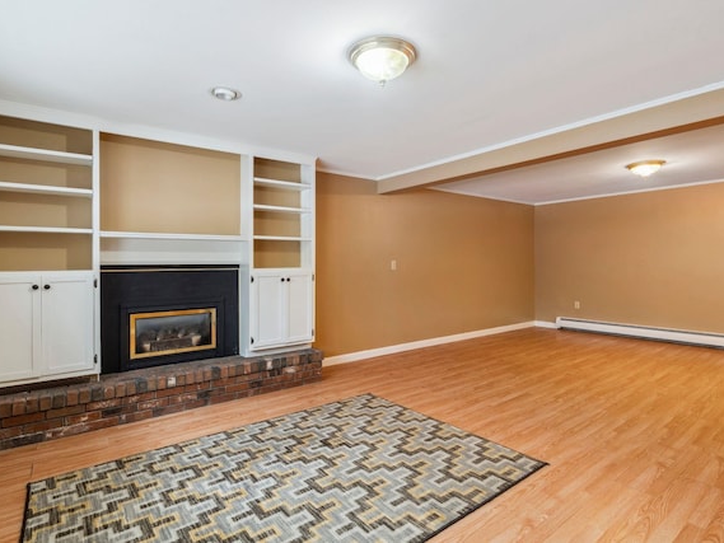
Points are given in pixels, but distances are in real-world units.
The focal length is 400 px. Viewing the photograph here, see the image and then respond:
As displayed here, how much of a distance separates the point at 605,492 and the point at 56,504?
289 cm

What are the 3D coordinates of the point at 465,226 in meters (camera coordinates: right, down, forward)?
(1.62, -0.70, 6.31)

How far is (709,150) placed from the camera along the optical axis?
3.94 meters

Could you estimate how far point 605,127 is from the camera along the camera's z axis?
293 cm

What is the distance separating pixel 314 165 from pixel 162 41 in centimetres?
233

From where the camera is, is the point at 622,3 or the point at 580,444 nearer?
the point at 622,3

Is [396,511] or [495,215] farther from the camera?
[495,215]

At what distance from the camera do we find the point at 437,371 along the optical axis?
4518mm

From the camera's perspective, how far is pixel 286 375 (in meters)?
3.94

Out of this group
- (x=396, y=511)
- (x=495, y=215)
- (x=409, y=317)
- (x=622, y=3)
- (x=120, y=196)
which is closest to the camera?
(x=622, y=3)

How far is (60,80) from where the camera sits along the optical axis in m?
2.48

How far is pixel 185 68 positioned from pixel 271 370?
262 cm

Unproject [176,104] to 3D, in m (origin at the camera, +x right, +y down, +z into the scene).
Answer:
(-1.32, -1.19, 2.86)

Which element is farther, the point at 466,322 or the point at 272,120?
the point at 466,322

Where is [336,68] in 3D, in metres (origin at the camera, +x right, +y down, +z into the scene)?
(-0.14, -1.15, 2.28)

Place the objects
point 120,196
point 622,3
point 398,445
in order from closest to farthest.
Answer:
point 622,3, point 398,445, point 120,196

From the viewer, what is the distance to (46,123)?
10.0 feet

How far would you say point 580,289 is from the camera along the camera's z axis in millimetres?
6943

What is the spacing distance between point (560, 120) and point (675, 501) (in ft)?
8.28

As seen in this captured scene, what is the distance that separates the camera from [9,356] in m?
2.80

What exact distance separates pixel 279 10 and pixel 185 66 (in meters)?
0.83

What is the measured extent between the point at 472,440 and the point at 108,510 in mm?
2186

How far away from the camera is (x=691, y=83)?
2.38m
